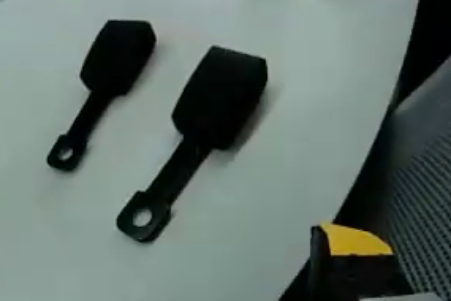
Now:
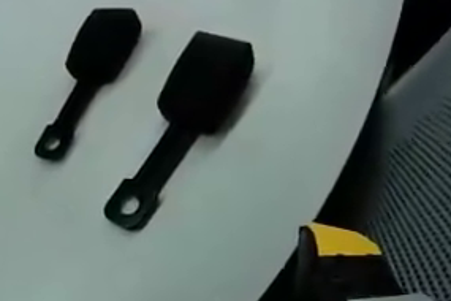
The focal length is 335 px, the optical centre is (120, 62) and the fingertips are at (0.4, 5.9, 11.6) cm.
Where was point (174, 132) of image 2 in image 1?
[188, 145]
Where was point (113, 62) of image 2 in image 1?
[126, 74]
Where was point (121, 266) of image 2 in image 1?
[130, 278]
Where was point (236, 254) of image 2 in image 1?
[246, 266]
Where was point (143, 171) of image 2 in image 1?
[156, 184]
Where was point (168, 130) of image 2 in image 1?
[181, 143]
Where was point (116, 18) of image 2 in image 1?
[130, 30]
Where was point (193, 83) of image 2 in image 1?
[207, 97]
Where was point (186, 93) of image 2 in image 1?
[200, 107]
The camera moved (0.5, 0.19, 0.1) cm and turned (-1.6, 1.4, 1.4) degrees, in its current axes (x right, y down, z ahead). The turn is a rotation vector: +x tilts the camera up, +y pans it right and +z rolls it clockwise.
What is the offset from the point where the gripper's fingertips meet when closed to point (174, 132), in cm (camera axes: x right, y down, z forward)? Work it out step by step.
Same point in image 1: (188, 145)
Lens distortion: small
Corrected for the turn = (188, 145) rotated by (1.6, -1.4, -1.4) degrees = (181, 133)
Shift in x = 181 - 174 = 7 px, too small to triangulate
Depth by eye ≈ 22.4 cm
Right of the camera ≈ 3.8 cm
Down from the camera ≈ 4.7 cm
From the fingertips = (right, down, depth) - fingertips = (3.8, 4.7, 22.4) - (0.4, 5.9, 11.6) = (3.4, -1.2, 10.8) cm
If I closed now, would that point be between the fingertips? no
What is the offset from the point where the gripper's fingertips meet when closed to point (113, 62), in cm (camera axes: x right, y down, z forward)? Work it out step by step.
Same point in image 1: (126, 74)
Lens distortion: small
Corrected for the turn = (126, 74) rotated by (1.6, -1.4, -1.4) degrees = (118, 65)
Shift in x = 118 - 113 = 5 px, too small to triangulate
Depth by eye ≈ 29.0 cm
Right of the camera = (x - centre x) × depth / focal length = (113 - 120) × 29.0 / 335 = -0.6 cm
Down from the camera = (y - centre y) × depth / focal length = (62 - 62) × 29.0 / 335 = 0.0 cm
From the fingertips = (right, down, depth) - fingertips = (-0.6, 0.0, 29.0) - (0.4, 5.9, 11.6) = (-1.0, -5.9, 17.4) cm
If I closed now, would that point be between the fingertips? no
